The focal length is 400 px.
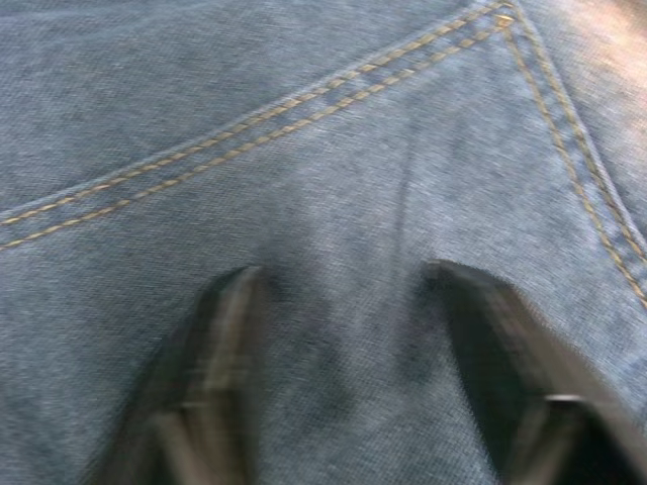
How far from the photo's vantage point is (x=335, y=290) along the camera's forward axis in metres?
0.10

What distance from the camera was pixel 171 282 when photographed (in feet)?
0.32

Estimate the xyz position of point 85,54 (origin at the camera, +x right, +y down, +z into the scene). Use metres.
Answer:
(-0.065, -0.051, 0.108)

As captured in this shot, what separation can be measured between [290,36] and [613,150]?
0.311 feet

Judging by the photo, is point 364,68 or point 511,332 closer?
point 511,332

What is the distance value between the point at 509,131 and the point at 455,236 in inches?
1.35

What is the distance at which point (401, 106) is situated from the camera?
0.11 m

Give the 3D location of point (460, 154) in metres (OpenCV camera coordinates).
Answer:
(0.039, -0.024, 0.110)

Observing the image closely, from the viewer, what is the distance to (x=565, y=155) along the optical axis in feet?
0.35

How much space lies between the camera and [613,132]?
0.353ft

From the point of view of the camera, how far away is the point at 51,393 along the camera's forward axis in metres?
0.09

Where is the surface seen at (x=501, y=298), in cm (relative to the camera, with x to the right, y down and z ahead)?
(3.5, 1.2, 7.5)

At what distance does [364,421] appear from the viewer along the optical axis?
0.308 feet

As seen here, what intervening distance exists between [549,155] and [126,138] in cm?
11.5

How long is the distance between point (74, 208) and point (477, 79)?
0.12 meters

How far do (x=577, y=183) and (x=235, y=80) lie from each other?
9.8cm

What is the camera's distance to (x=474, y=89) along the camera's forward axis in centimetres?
11.3

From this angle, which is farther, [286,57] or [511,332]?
[286,57]

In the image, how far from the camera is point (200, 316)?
0.07 m

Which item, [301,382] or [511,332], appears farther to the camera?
[301,382]
